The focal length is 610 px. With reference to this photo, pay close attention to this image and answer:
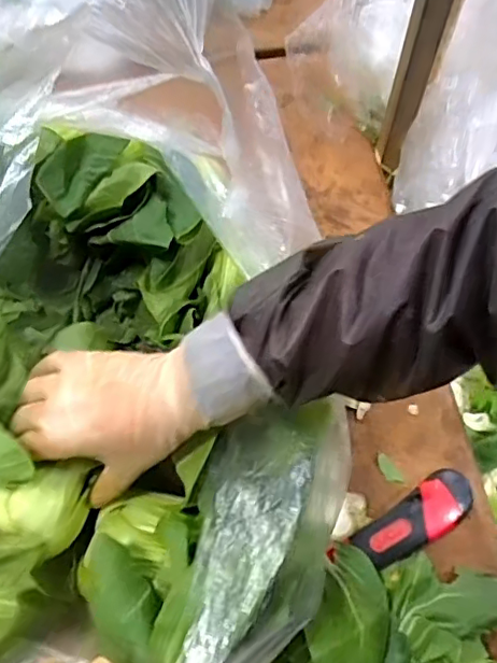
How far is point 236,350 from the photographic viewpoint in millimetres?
373

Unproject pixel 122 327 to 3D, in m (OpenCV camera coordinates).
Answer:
(-0.122, -0.004, 0.585)

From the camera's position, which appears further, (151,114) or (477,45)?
(477,45)

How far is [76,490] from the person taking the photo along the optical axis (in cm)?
42.9

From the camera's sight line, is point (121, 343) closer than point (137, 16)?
No

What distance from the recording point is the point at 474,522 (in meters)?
0.521

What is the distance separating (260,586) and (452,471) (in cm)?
22.8

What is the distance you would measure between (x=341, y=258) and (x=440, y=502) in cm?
26.5

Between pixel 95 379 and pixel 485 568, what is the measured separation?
1.120 ft

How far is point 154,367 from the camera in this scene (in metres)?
0.401

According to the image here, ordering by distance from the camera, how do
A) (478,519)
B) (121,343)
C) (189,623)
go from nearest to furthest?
(189,623)
(478,519)
(121,343)

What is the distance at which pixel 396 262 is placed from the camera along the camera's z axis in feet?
1.117

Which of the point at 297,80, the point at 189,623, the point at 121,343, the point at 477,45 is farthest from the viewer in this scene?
the point at 297,80

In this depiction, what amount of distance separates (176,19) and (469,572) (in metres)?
0.463

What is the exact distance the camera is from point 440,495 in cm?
51.8

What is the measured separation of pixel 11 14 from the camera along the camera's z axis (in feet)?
2.572

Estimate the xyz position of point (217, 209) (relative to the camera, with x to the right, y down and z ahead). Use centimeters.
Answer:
(-2.7, -10.5, 51.9)

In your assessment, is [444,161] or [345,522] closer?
[345,522]

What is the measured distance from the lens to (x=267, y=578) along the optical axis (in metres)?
0.375

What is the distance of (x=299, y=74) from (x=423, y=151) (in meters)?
0.206

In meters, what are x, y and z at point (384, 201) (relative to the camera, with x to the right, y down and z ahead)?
(0.156, -0.150, 0.703)

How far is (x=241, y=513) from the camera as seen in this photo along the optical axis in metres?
0.400

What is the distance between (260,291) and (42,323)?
270 mm
